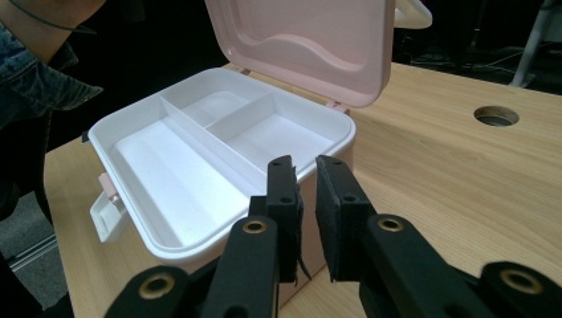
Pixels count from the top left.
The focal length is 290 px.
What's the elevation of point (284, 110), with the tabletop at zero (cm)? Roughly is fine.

11

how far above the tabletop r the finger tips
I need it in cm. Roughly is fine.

17

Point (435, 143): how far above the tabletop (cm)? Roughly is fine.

0

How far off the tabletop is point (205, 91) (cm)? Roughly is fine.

11

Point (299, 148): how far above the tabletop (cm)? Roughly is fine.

10

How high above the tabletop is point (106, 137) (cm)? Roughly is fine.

12

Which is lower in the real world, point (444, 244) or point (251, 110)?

point (444, 244)

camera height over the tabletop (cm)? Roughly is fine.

25

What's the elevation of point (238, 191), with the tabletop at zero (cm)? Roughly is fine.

10

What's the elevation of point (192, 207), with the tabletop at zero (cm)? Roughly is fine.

10

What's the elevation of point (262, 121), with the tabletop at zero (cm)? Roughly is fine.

11

